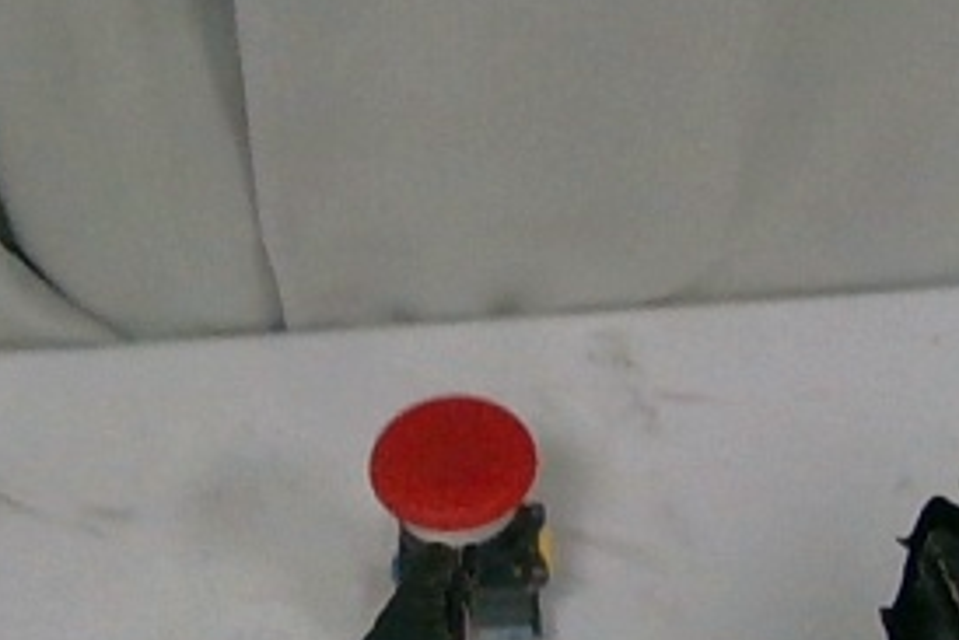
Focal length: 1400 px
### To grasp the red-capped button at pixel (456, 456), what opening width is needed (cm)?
3.6 centimetres

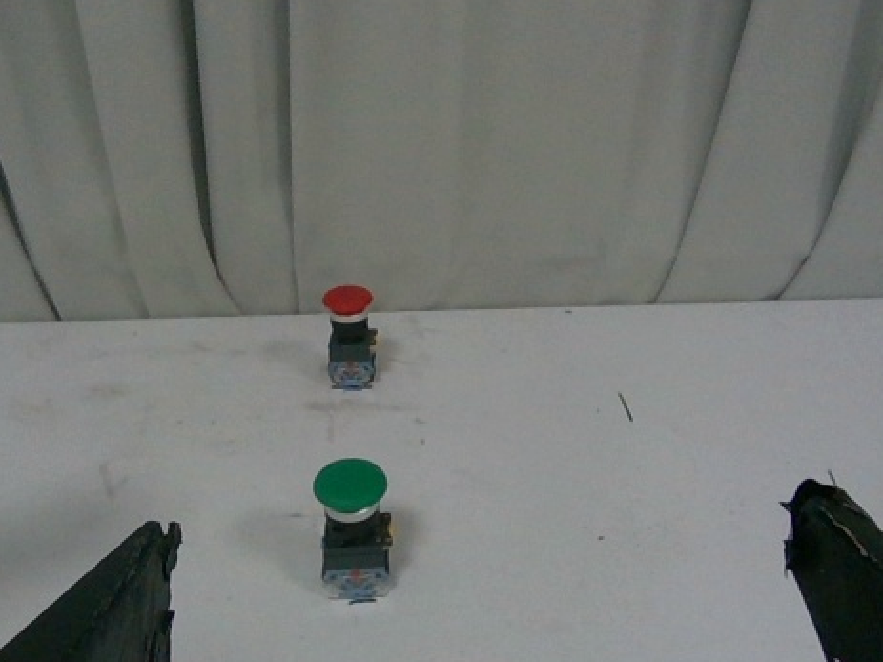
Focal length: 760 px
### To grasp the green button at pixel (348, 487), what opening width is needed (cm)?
3.7 centimetres

